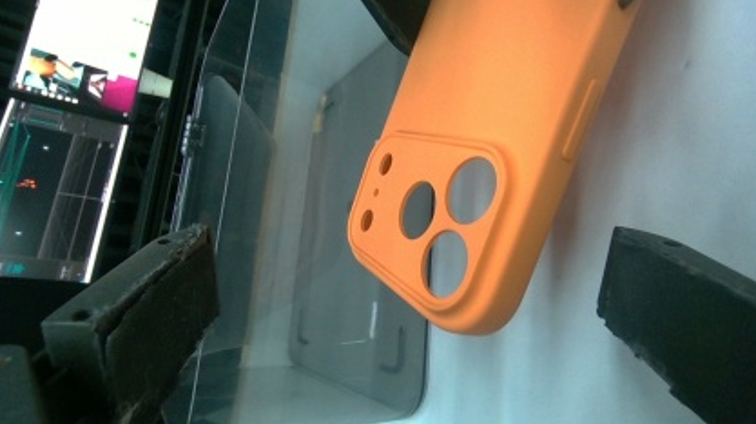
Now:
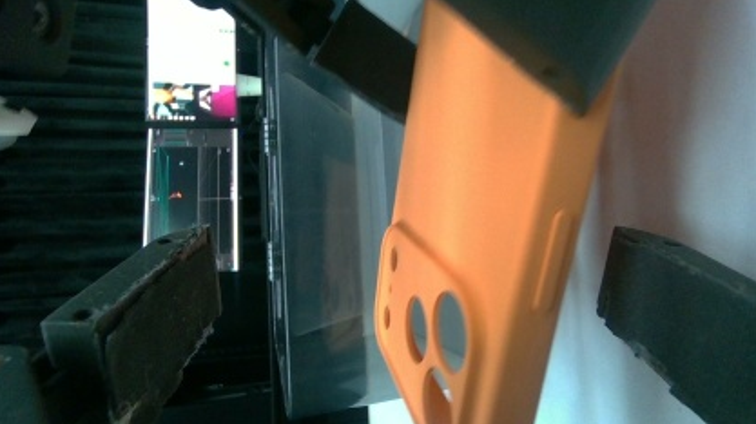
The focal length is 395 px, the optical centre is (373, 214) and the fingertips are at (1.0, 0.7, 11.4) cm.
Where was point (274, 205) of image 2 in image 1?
[178, 210]
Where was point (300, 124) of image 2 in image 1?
[224, 131]
